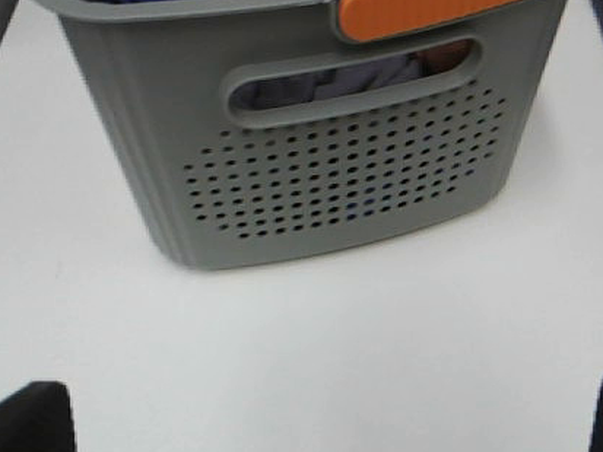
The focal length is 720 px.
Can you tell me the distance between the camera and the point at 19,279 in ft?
1.46

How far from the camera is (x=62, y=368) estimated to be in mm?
403

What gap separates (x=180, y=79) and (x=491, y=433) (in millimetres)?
230

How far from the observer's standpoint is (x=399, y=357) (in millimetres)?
393

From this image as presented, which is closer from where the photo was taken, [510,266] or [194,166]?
[194,166]

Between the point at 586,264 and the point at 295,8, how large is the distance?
24.5cm

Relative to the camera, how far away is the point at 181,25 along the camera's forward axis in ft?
0.94

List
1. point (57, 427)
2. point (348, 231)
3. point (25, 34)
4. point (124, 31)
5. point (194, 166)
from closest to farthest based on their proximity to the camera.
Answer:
1. point (57, 427)
2. point (124, 31)
3. point (194, 166)
4. point (348, 231)
5. point (25, 34)

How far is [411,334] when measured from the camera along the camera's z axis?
40.1cm

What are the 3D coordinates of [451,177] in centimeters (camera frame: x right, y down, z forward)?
(8.6, -2.8, 41.1)

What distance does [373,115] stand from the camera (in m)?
0.34

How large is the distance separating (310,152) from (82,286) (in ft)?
0.56

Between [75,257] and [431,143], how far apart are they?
9.03 inches

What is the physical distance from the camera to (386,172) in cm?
38.8

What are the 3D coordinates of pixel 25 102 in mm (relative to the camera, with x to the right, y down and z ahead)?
(-202, -90, 545)

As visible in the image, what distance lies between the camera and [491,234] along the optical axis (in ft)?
1.45

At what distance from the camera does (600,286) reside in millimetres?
413

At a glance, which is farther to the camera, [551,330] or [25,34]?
[25,34]

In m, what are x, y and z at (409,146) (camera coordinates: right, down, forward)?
(0.056, -0.041, 0.371)

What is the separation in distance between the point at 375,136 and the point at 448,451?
0.534ft

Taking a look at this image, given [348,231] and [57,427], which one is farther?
[348,231]

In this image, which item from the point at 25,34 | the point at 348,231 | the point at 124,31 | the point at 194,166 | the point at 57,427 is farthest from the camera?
the point at 25,34
